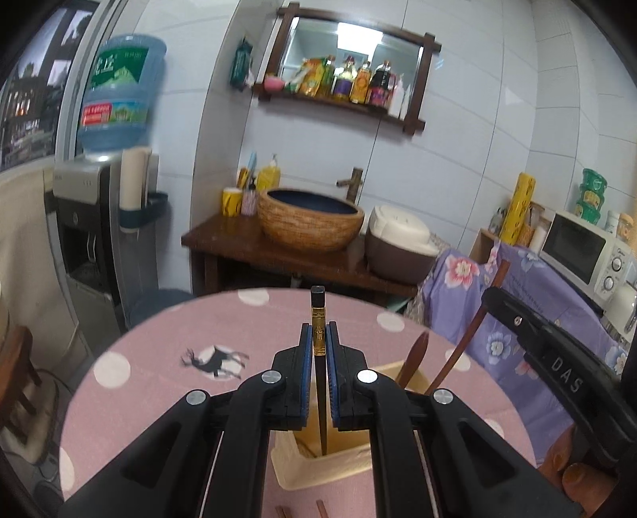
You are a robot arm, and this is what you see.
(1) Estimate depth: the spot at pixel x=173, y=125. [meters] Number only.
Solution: 0.604
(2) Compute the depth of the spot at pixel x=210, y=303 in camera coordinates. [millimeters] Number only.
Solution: 464
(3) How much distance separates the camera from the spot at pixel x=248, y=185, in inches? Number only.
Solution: 39.9
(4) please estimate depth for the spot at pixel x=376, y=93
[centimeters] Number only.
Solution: 77.7
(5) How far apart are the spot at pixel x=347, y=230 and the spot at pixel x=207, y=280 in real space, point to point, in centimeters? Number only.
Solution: 51.8
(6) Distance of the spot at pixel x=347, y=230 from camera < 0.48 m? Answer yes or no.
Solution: No.
